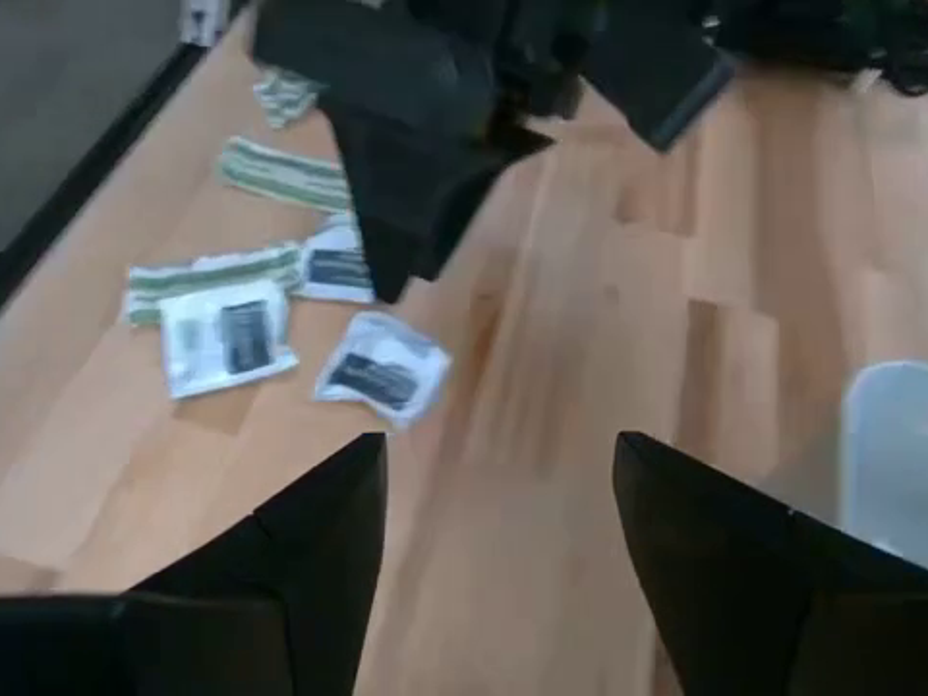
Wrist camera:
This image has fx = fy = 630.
fingertips to the small white packet @ <221, 321> ... 22 cm
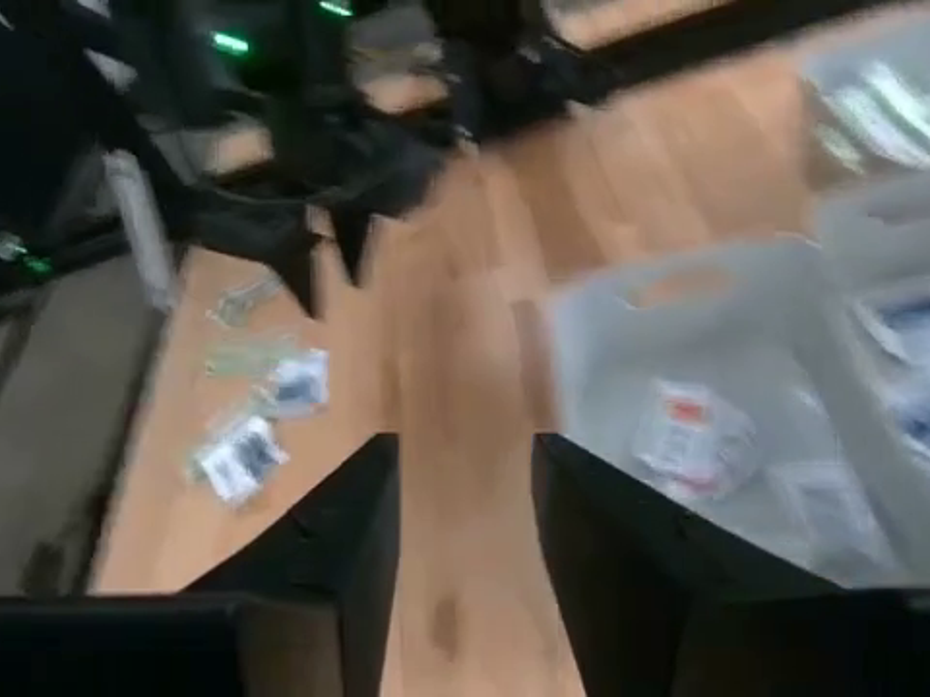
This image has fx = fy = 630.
fingertips to the small white packet @ <917, 318> ... 36 cm
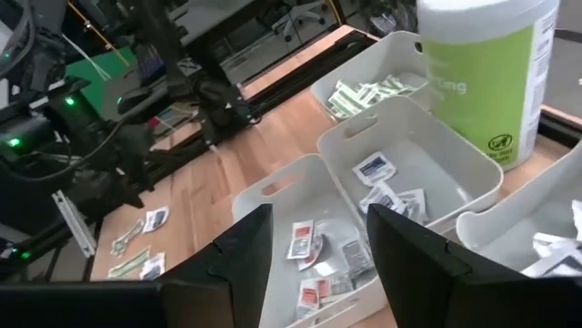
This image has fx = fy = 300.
fingertips to the small white packet @ <375, 169> ... 34 cm
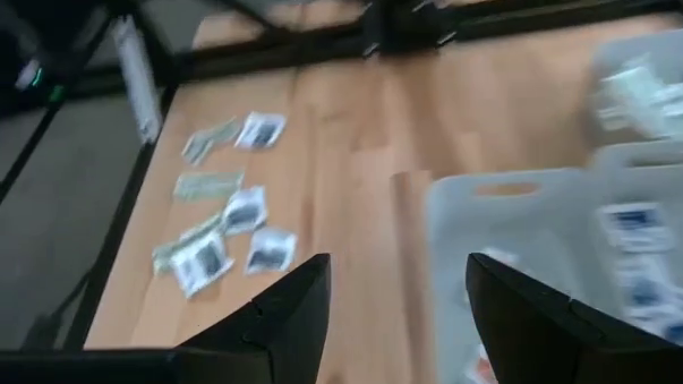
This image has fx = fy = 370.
fingertips to the small white packet @ <273, 245> ... 30 cm
